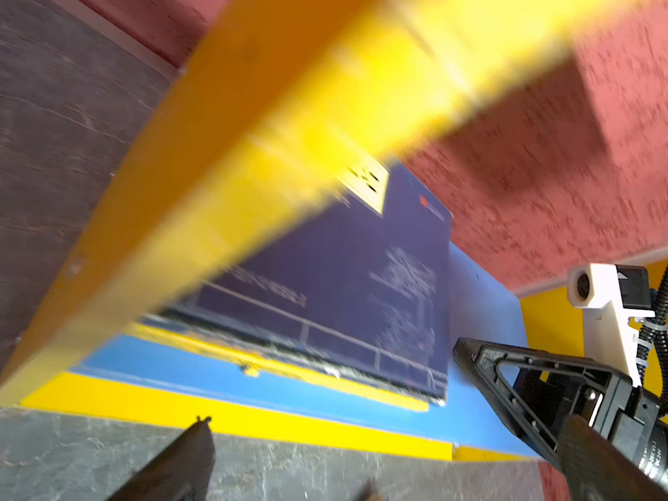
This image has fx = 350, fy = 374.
How far is pixel (145, 30) from me, looking through this camera?
1. 5.0 inches
2. 2.9 inches
3. 15.3 inches
4. 8.8 inches
3
How far is pixel (145, 344) from me, looking through this camera?
1. 6.4 inches
2. 4.2 inches
1
ok so pixel (72, 239) and pixel (540, 103), which one is further away from the camera in this shot
1. pixel (72, 239)
2. pixel (540, 103)
2
Estimate how far from the lens pixel (190, 12) is.
1. 14.4 inches
2. 7.3 inches
3. 28.5 inches
4. 3.7 inches
1
